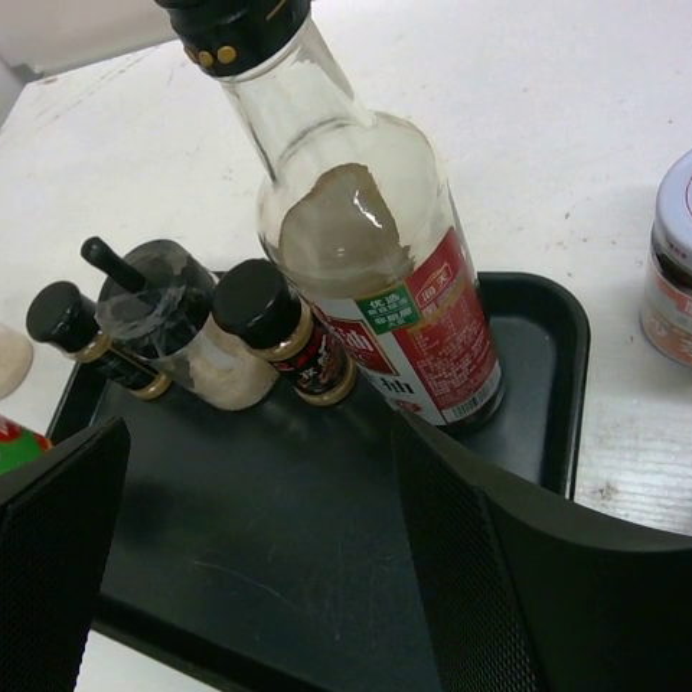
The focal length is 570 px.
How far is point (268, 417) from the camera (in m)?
0.362
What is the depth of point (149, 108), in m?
0.595
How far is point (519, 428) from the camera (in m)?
0.290
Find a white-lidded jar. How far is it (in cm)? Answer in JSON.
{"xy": [689, 291], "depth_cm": 21.8}
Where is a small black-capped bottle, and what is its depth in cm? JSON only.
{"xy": [62, 313], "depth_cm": 33.2}
